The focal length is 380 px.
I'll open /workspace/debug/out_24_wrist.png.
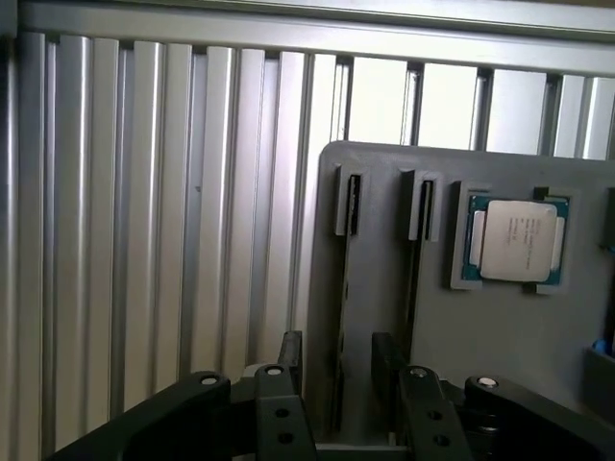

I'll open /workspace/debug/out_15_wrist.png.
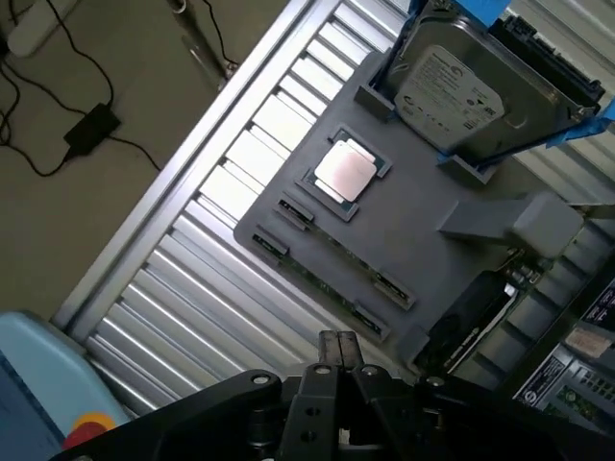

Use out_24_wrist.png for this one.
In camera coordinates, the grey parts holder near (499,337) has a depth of 21.4 centimetres.
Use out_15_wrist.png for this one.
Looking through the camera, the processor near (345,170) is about 31.8 centimetres away.
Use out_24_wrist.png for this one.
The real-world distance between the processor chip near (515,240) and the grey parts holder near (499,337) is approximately 5.9 centimetres.
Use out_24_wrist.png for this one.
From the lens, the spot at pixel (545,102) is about 21.6 centimetres away.
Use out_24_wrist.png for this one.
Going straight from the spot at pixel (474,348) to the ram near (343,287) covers 8.4 centimetres.
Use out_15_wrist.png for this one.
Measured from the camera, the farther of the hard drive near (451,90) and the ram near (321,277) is the ram.
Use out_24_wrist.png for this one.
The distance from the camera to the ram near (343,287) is 20.7 centimetres.
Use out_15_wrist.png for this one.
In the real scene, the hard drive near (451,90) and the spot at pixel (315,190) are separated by 13.1 centimetres, point to point.
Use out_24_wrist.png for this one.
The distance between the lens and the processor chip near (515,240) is 19.6 centimetres.
